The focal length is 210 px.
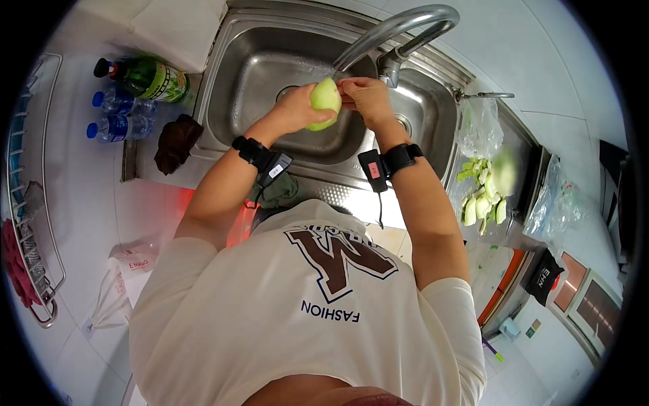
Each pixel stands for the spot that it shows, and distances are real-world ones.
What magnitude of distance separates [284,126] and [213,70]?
0.955 ft

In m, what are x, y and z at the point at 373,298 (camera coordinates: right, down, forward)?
(0.062, 0.099, 0.212)

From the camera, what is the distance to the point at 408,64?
0.421m

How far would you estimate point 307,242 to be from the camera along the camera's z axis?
280 millimetres

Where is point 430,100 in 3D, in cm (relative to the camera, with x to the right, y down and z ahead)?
(37.8, -37.1, 55.7)

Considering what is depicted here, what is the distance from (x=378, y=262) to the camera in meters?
0.264

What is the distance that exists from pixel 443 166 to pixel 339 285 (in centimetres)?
59.0

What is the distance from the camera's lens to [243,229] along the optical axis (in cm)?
67.4

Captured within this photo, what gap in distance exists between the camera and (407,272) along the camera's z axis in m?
0.259

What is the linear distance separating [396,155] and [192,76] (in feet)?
1.893

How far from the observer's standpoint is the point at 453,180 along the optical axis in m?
0.543

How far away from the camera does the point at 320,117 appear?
334 millimetres

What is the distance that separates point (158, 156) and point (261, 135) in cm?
31.7

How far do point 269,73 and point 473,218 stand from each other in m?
0.835

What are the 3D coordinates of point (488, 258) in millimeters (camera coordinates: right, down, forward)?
(1184, 333, 1061)

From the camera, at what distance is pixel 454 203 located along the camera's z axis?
0.571m

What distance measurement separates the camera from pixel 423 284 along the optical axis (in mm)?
244
